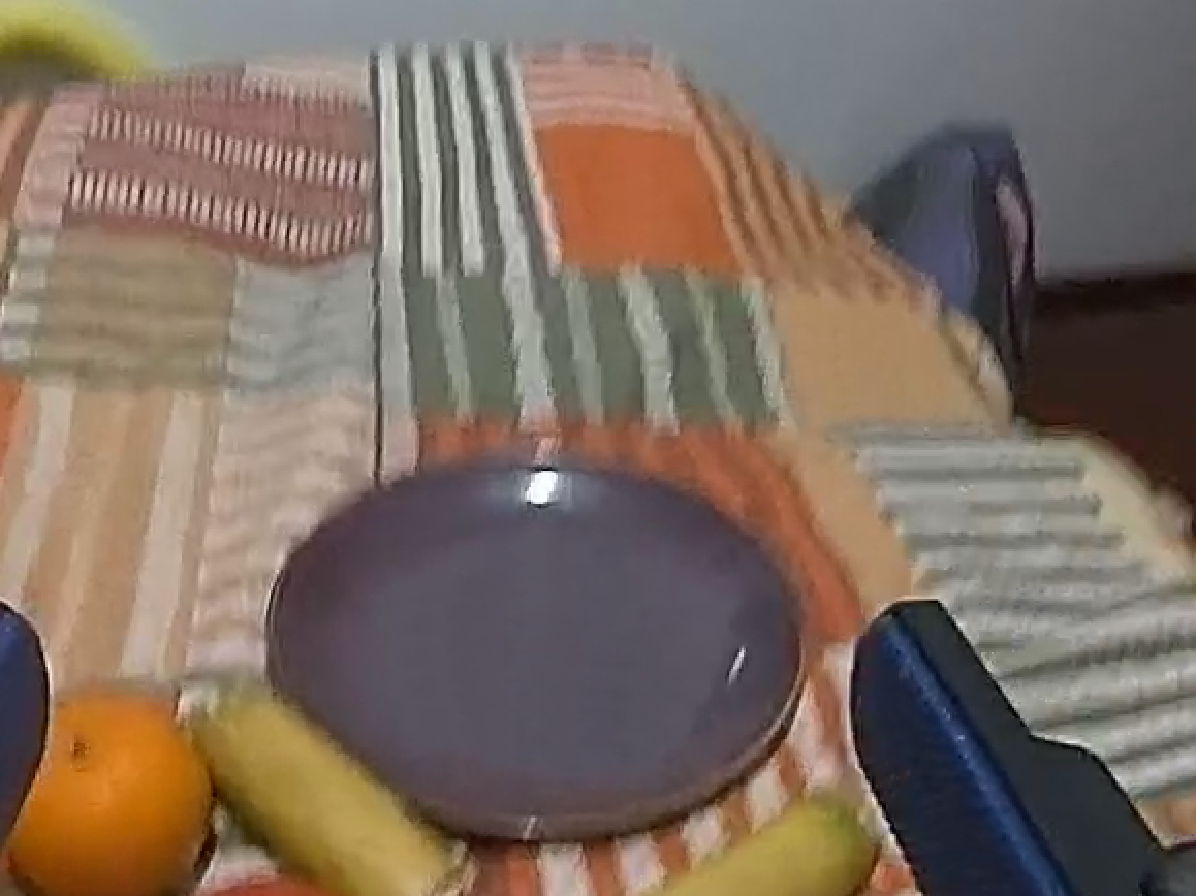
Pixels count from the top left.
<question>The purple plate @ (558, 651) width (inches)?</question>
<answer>7.4 inches</answer>
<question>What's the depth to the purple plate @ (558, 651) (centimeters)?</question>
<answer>44.8 centimeters</answer>
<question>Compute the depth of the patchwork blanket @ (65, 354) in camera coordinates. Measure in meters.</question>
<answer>0.589 meters</answer>
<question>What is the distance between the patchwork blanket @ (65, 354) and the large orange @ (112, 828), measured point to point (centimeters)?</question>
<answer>30.4 centimeters</answer>
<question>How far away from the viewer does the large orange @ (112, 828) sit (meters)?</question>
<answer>0.325 meters</answer>
